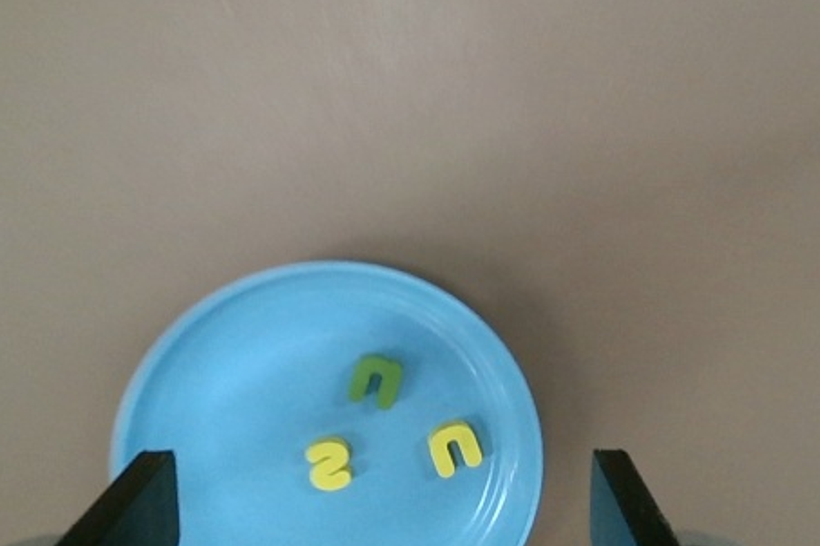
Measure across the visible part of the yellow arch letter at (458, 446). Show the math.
Actual span ~ 2.4 cm
Opposite edges: (431, 458), (476, 439)
Apparent span = sqrt((476 - 431)**2 + (458 - 439)**2) = 49 px
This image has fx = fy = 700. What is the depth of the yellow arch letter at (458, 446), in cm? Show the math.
Distance = focal length * actual span / apparent span = 700 * 2.4 / 49 = 34.3 cm
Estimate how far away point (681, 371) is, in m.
0.359
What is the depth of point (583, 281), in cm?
35.2
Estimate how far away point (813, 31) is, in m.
0.349
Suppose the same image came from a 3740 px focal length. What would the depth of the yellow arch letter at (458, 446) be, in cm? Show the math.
Distance = focal length * actual span / apparent span = 3740 * 2.4 / 49 = 183.2 cm
